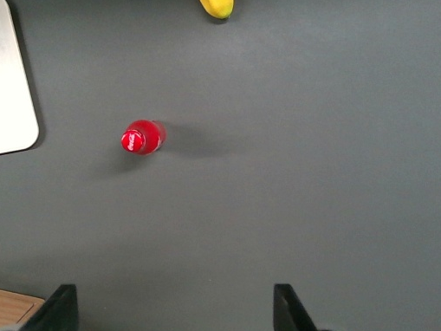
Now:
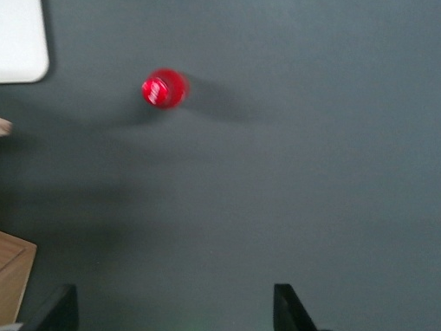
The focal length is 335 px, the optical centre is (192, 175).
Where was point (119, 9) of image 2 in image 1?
[95, 76]
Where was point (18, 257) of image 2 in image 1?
[28, 313]
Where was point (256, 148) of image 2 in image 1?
[233, 177]
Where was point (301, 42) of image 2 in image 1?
[256, 79]
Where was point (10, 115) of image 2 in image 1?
[9, 181]
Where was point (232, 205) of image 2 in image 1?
[222, 233]
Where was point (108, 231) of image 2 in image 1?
[111, 275]
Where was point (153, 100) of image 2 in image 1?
[132, 149]
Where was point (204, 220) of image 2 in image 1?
[198, 251]
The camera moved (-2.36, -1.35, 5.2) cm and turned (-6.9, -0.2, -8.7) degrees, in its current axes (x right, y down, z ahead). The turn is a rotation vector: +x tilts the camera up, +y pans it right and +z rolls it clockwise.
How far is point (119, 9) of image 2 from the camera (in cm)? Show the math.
Same point in image 1: (95, 76)
Lens distortion: small
With the camera's turn undone = (95, 76) rotated by (6.9, 0.2, 8.7) degrees = (112, 16)
Parallax in x = 112 - 119 = -7 px, too small to triangulate
Estimated depth ~ 50.0 cm
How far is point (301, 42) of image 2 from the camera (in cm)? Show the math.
Same point in image 1: (256, 79)
Lens distortion: small
With the camera's turn undone = (256, 79) rotated by (6.9, 0.2, 8.7) degrees = (277, 45)
Parallax in x = 277 - 301 = -24 px
Pixels from centre = 277 - 192 = 85 px
Depth = (focal length * move right - pixels from centre * move ahead) / parallax = (335 * (-2.36) - 85 * 5.2) / (-24) = (-790.6 - 442) / (-24) = -1232.6 / (-24) = 51.4 cm
